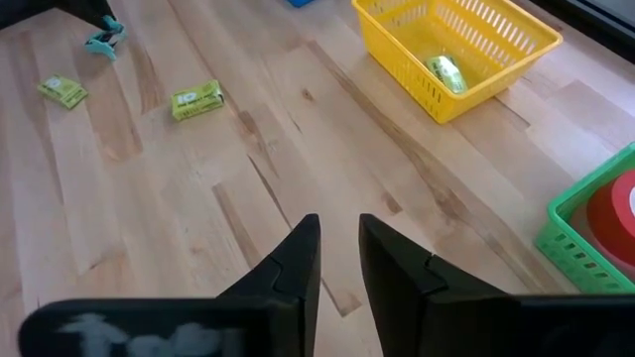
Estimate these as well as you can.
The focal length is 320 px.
| real distance the spot at x=303, y=192 to the spot at x=124, y=229 | 163 mm |
| the spot at x=401, y=316 z distance from camera | 73 mm |
| the spot at x=124, y=229 z distance from camera | 286 mm |
| the spot at x=383, y=138 distance to camera | 300 mm |
| the spot at x=303, y=161 depth value | 298 mm |
| range delta the spot at x=36, y=37 minus the spot at x=103, y=82 | 58 mm |
| depth at the spot at x=303, y=192 | 284 mm |
